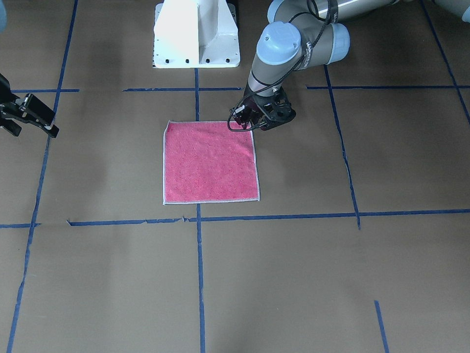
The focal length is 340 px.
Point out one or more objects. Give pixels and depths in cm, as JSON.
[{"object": "pink and grey towel", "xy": [203, 162], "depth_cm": 89.4}]
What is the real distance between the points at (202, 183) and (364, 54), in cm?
68.2
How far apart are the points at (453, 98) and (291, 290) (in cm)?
77.4
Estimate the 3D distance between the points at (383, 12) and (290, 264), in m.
0.947
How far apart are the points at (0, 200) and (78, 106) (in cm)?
31.9
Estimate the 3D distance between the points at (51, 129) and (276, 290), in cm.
58.1
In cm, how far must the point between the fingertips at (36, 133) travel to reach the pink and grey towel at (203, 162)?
39.3
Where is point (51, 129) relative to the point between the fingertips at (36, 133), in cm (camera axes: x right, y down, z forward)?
4.8, -0.1, -3.7
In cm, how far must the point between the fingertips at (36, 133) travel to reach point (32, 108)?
11.3
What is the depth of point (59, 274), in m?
0.768
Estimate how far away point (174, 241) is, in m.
0.811
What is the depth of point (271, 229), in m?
0.832
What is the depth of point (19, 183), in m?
0.850
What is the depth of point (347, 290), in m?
0.780
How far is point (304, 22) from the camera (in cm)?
70.0
